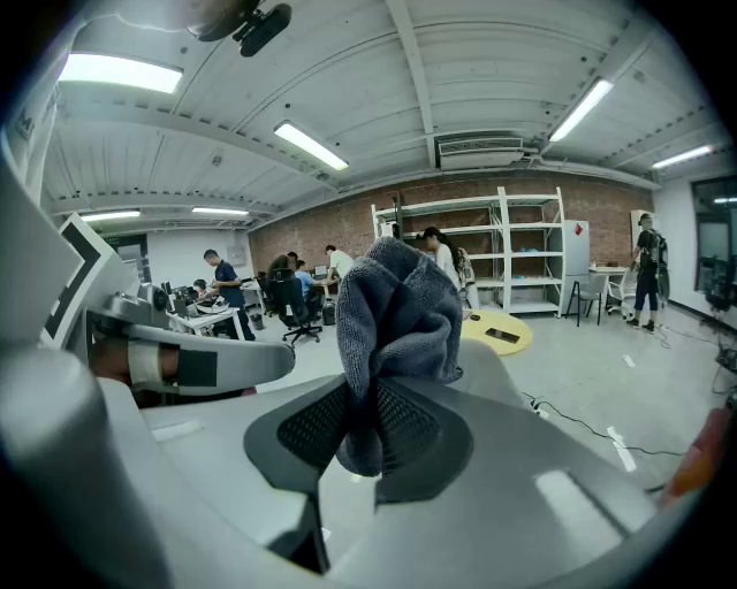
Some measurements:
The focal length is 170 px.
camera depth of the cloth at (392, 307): 0.3 feet
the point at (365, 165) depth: 9.1 feet
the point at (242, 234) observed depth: 15.5 feet
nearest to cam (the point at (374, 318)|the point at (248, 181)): The point at (374, 318)
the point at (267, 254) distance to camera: 15.5 feet
